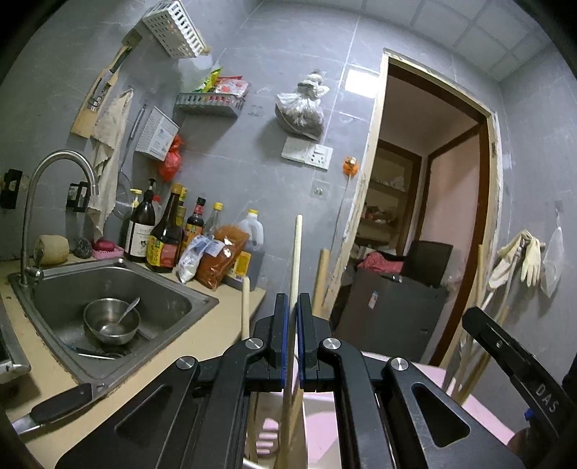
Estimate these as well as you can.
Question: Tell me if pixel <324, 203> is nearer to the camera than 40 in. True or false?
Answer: True.

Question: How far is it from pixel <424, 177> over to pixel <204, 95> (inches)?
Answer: 79.8 in.

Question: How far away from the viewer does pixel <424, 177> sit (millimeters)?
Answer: 1818 mm.

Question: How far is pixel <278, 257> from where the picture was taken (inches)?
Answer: 30.0 in.

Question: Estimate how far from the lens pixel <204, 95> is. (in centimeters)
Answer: 63.8 cm.

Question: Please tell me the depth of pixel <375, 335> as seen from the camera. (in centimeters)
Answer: 113.5 cm.

